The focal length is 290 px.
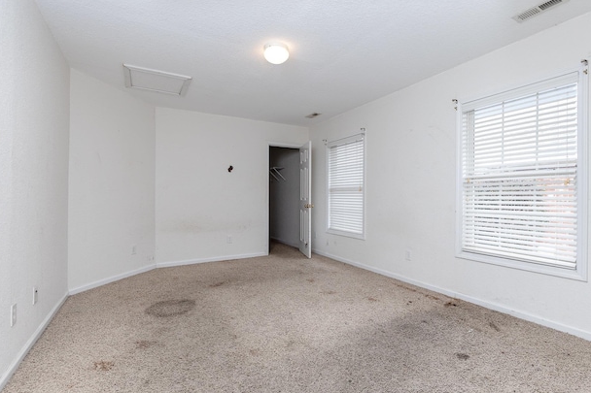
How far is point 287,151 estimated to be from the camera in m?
6.76

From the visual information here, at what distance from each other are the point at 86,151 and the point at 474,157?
4.27 m

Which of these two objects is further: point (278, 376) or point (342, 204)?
point (342, 204)

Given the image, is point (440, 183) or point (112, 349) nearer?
point (112, 349)

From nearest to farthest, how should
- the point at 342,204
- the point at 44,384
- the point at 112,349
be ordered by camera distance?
the point at 44,384
the point at 112,349
the point at 342,204

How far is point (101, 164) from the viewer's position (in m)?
3.60

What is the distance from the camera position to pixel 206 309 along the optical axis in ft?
9.32

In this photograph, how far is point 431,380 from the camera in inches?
67.5

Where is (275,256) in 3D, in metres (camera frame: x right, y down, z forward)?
(-0.36, 1.10, 5.37)

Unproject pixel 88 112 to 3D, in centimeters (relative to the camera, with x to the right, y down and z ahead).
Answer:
(-240, -98, 345)

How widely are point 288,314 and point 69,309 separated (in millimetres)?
2092

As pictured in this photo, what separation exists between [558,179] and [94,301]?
4455 mm

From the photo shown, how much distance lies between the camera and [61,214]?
2.91 meters

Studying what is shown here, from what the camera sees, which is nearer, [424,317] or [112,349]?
[112,349]

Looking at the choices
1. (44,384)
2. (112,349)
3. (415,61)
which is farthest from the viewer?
(415,61)

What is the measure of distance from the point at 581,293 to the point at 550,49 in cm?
200

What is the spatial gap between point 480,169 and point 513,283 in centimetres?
112

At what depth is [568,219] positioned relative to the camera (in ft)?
7.74

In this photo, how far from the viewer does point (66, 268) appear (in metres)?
3.15

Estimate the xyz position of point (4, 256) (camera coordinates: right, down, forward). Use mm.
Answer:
(-1648, 341, 1683)

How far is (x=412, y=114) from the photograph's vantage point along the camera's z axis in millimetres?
3680

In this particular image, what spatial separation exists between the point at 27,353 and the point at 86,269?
5.13 ft

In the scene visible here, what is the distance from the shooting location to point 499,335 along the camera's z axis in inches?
90.1
